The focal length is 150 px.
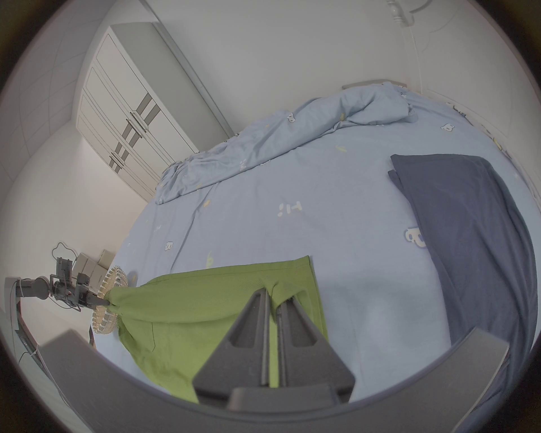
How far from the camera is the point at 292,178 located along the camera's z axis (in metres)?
0.35

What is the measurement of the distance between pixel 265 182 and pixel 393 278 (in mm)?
339

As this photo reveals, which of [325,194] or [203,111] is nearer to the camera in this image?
[325,194]

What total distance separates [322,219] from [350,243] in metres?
0.07

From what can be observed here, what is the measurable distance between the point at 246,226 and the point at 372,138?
40.2 centimetres

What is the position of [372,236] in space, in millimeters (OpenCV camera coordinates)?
(149, 28, 184)

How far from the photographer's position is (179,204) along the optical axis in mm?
593

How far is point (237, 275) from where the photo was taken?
0.22 m

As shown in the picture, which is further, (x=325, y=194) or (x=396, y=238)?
(x=325, y=194)

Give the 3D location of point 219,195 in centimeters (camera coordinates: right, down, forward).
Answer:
(-16.6, -6.9, 45.9)

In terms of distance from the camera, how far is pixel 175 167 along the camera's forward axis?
2.977 feet

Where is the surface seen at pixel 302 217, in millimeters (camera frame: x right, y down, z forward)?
(59, 0, 262)

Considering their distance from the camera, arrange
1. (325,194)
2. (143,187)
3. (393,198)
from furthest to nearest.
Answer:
1. (143,187)
2. (325,194)
3. (393,198)

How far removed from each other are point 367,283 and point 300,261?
9.8 cm

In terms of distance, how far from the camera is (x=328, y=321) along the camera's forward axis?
0.479 ft

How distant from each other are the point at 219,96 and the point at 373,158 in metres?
1.51

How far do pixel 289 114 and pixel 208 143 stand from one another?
985 millimetres

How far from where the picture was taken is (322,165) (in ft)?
1.09

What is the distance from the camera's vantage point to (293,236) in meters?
0.24

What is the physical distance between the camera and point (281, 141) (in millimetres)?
443

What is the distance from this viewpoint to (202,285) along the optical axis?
0.755 feet

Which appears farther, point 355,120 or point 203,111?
point 203,111

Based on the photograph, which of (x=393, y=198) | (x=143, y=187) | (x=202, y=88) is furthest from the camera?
(x=143, y=187)
